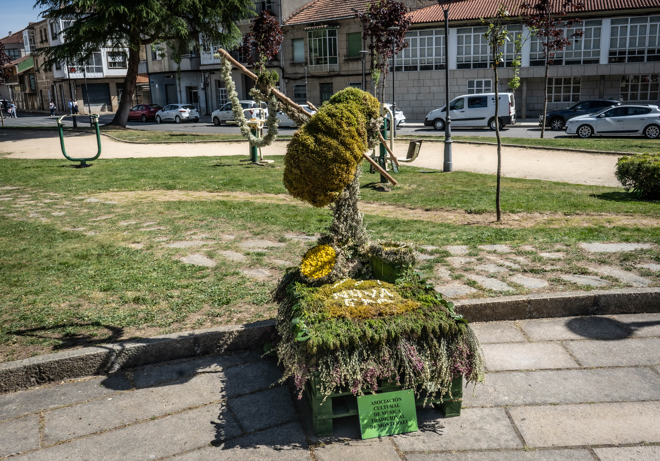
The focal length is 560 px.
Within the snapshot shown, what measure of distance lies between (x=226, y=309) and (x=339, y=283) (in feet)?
4.57

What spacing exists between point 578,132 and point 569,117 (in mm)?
3678

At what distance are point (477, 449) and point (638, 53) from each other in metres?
35.1

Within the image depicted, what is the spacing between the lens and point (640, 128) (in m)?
21.9

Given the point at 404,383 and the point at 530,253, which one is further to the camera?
the point at 530,253

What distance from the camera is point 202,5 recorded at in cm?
2764

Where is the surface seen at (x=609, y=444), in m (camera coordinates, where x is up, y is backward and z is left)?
(-1.26, -3.31, -1.65)

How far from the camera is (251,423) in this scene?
362 centimetres

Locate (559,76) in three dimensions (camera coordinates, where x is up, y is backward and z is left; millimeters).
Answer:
(9265, -33812, -13852)

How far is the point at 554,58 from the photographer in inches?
1302

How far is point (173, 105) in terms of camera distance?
1547 inches

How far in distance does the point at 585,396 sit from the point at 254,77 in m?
3.35

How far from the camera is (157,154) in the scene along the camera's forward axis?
18.9 m

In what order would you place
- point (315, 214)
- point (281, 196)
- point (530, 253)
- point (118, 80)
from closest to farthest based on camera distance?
point (530, 253) → point (315, 214) → point (281, 196) → point (118, 80)

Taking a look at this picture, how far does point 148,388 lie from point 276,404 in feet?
3.18

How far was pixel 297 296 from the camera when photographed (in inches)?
158

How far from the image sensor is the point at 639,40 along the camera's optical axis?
104 feet

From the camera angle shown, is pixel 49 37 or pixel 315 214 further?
pixel 49 37

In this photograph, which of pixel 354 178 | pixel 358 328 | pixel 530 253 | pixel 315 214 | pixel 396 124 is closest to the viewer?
pixel 358 328

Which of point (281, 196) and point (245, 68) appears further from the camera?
point (281, 196)

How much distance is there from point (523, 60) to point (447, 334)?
33841mm

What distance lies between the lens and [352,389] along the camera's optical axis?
11.2 ft

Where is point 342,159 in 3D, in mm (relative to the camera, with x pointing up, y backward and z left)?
(498, -3924, -85)
